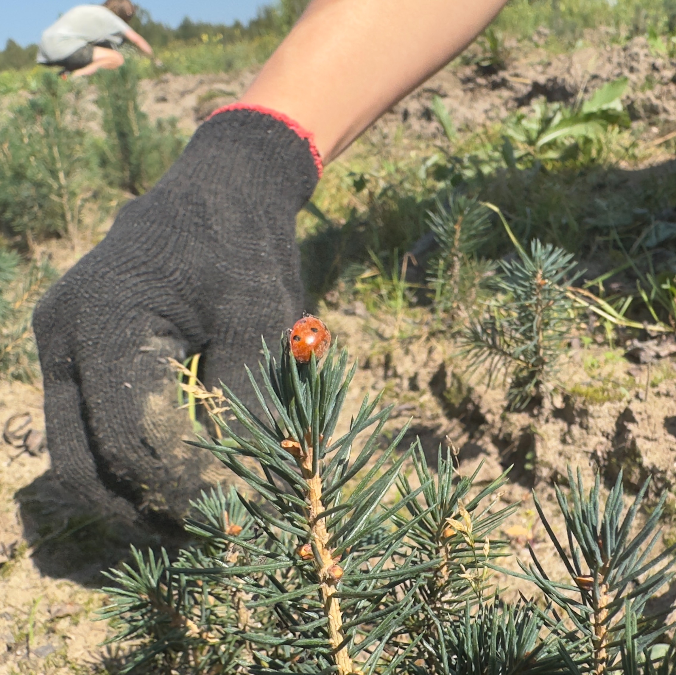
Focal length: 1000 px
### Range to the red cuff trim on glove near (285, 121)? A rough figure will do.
0.47 metres

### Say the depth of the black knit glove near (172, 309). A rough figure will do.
0.43 metres

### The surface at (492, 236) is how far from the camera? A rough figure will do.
0.60 metres

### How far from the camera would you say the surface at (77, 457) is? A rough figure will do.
0.43 metres

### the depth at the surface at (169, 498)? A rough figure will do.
0.42 metres

